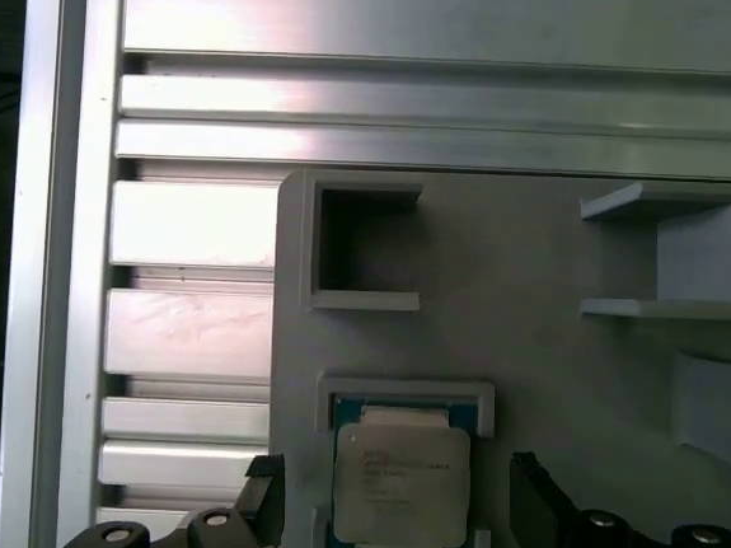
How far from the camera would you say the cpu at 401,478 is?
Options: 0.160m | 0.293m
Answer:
0.160m
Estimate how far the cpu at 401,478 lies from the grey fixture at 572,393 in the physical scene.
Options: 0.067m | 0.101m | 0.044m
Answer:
0.067m
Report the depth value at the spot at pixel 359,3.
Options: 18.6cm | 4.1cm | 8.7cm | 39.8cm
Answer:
18.6cm
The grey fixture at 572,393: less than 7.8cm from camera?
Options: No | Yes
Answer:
No
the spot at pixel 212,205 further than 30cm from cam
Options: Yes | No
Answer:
No
